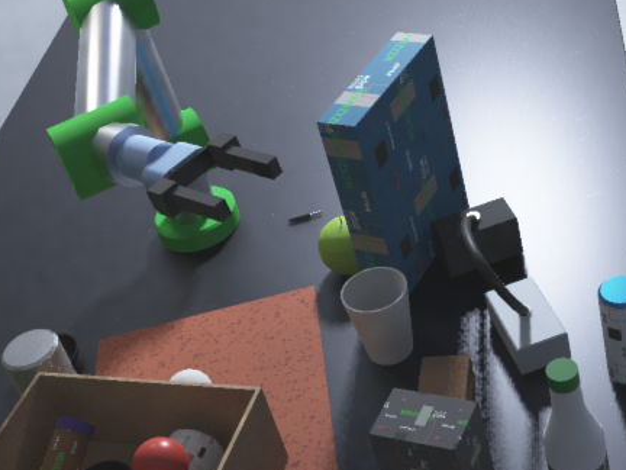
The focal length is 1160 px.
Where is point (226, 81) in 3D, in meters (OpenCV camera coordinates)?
(-0.159, -0.282, 2.158)

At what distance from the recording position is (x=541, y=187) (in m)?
1.673

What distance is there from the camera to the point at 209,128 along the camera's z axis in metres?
2.040

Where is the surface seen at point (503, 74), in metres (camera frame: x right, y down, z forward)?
(0.321, -0.270, 1.941)

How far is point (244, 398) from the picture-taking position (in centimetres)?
133.5

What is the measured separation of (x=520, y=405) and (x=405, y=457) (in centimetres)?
25.8

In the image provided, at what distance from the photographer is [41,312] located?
68.52 inches

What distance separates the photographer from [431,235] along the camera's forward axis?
159.0 centimetres

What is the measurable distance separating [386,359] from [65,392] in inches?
15.49

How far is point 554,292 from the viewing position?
1.495 m

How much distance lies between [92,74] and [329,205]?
445 mm

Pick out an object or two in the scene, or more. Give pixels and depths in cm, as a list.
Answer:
- bottle [577, 462]: 110.4 cm
- cup [386, 324]: 141.5 cm

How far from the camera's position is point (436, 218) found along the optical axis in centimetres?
159.7

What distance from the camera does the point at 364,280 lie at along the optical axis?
146.7 centimetres
